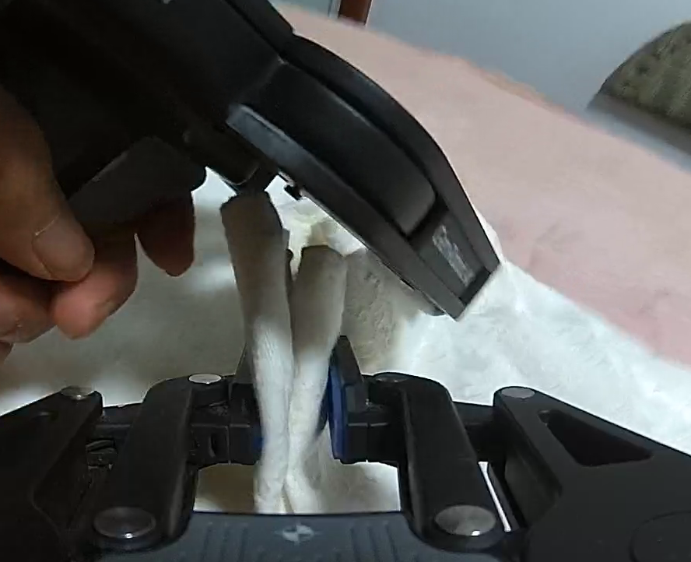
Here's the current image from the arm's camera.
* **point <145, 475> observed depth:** 0.07 m
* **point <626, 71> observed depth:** 1.37 m
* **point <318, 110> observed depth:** 0.10 m
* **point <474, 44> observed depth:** 1.61 m
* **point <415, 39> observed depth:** 1.70 m
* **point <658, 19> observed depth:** 1.29 m
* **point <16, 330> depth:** 0.13 m
